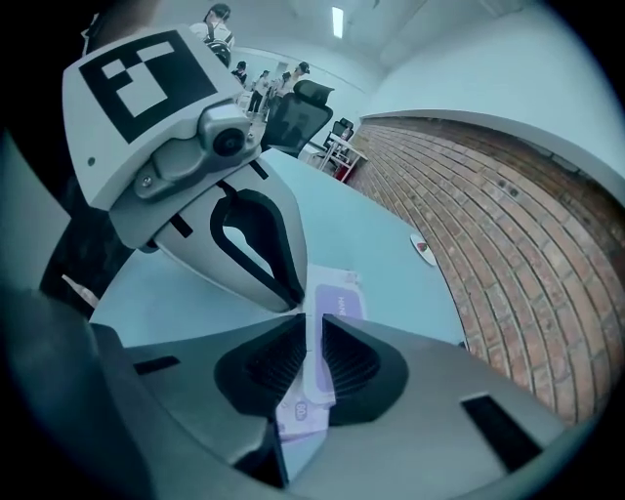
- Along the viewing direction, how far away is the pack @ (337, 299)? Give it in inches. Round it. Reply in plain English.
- Along the camera's viewing axis, the pack @ (337, 299) is 5 inches out.
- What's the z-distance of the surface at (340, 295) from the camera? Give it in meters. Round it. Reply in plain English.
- The surface at (340, 295) has a depth from the camera of 0.14 meters.
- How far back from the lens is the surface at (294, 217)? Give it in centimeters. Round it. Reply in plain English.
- From where the picture was taken, the surface at (294, 217) is about 12 centimeters away.
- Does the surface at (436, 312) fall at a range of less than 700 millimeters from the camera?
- yep
